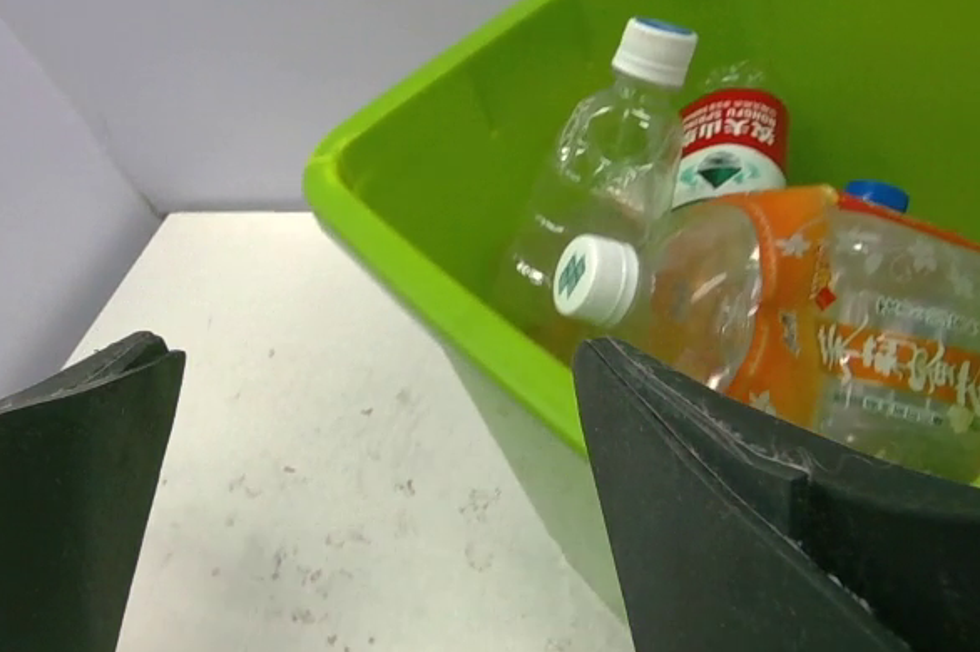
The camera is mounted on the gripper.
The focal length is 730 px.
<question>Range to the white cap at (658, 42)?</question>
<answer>29.9 centimeters</answer>
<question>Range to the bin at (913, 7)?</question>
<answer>34.4 centimeters</answer>
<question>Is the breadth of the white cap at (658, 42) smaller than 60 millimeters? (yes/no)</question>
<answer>Yes</answer>
